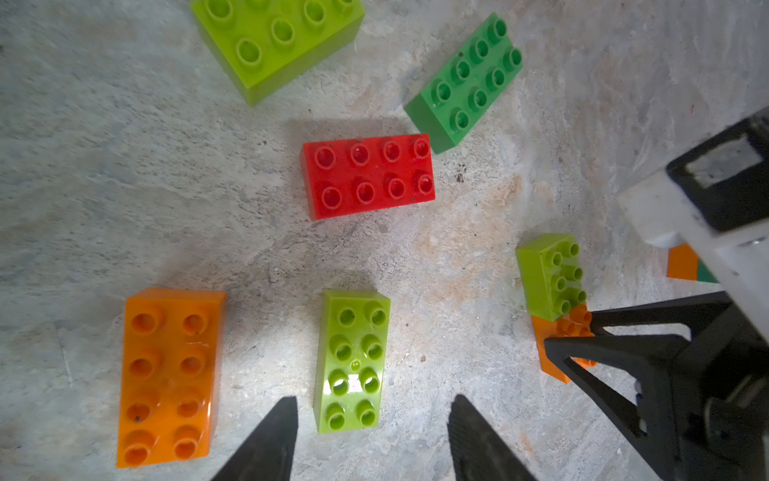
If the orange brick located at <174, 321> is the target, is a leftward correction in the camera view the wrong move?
no
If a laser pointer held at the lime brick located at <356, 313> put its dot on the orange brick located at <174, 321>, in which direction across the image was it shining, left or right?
left
